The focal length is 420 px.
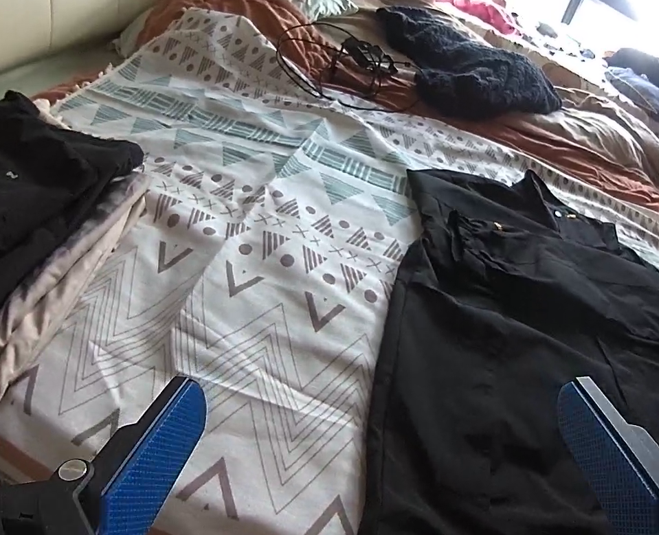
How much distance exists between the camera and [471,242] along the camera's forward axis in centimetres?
51.0

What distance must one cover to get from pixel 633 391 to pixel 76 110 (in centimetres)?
85.9

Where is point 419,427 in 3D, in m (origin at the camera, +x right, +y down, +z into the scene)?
(0.064, 0.118, 0.290)

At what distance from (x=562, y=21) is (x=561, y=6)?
98 millimetres

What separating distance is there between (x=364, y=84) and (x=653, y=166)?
3.296ft

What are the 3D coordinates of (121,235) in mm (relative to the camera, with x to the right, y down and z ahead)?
(-205, -30, 379)

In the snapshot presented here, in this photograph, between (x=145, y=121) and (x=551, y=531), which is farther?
(x=145, y=121)

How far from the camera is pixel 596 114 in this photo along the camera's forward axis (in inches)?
42.96

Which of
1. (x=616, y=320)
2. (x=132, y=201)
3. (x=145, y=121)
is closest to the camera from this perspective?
(x=132, y=201)

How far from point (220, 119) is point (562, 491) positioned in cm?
67.4

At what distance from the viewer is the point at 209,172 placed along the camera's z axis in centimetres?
52.2

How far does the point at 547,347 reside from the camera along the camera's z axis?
39.0cm

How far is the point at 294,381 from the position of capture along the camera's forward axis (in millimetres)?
312

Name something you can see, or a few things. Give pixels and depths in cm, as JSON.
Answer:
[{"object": "black garment", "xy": [520, 343], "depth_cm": 38.9}]

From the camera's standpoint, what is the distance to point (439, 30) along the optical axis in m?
1.08

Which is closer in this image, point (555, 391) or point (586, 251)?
point (555, 391)

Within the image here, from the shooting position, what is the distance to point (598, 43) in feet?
6.10

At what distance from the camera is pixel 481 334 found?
390mm
